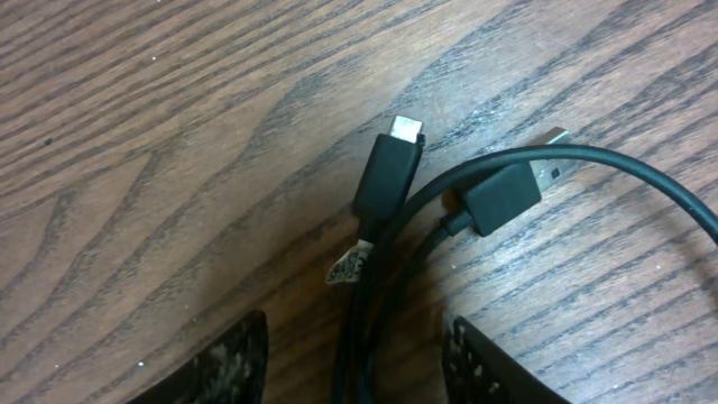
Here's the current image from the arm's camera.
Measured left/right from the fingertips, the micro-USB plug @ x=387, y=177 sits 0.8 cm to the right.
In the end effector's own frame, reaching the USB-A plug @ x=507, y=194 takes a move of 3.8 cm to the right, 3.4 cm up and 1.3 cm forward.
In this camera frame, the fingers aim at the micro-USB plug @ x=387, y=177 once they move up.
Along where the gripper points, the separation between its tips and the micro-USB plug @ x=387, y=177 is 1.7 cm.
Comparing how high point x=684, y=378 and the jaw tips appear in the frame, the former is lower.
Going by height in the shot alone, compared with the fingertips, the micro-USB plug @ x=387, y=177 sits higher.
